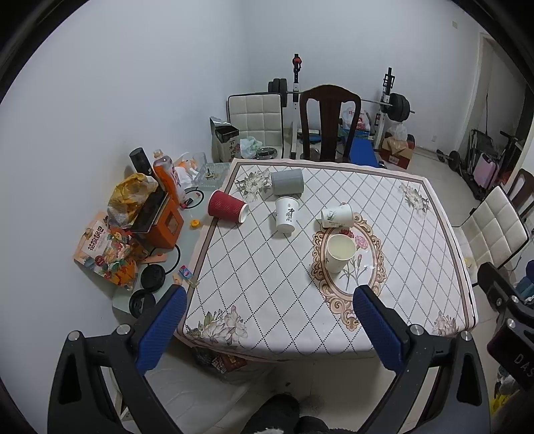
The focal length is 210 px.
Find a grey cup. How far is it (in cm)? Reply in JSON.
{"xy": [287, 182], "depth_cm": 64.6}
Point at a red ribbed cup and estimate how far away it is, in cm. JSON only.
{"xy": [227, 207], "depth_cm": 59.4}
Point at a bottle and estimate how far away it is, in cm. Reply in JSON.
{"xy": [167, 177], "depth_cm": 60.3}
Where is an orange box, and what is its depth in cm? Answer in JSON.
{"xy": [164, 224], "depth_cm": 53.7}
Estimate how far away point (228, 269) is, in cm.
53.6
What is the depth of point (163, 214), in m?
0.536
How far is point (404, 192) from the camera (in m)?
0.683
